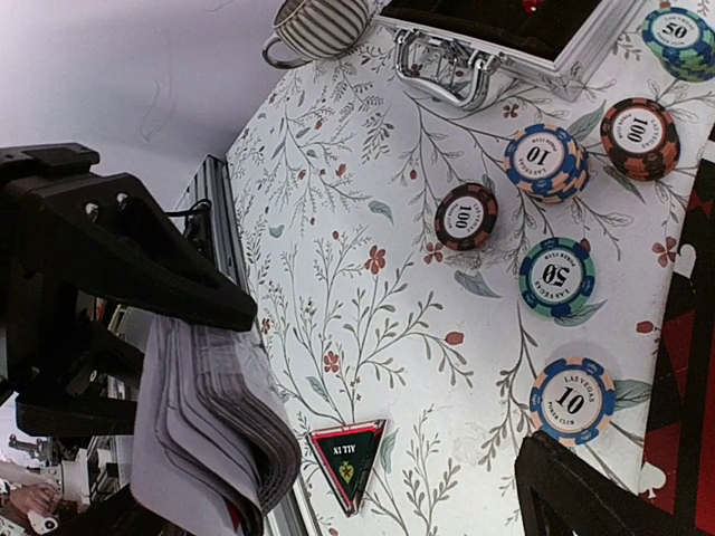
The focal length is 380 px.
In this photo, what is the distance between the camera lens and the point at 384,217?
0.863 feet

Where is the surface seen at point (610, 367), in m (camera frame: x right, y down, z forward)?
(0.111, 0.045, 0.140)

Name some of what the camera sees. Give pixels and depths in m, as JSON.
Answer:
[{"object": "striped cup", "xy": [318, 25], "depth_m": 0.327}]

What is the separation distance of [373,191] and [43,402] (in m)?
0.243

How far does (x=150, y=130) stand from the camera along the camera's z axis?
0.516m

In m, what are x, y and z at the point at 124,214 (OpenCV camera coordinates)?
(-0.083, -0.018, 0.117)

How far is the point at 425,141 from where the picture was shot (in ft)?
0.840

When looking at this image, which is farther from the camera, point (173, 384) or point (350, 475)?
point (350, 475)

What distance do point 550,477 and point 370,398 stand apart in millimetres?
158

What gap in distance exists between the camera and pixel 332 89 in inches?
14.41

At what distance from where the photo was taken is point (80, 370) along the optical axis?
11.6 centimetres

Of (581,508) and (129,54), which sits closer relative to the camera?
(581,508)

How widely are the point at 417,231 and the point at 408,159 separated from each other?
5.9 centimetres

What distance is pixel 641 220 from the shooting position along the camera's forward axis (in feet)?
0.475

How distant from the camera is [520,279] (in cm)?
18.0

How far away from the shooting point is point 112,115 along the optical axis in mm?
472

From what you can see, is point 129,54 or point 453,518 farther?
point 129,54

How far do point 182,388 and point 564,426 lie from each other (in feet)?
0.485
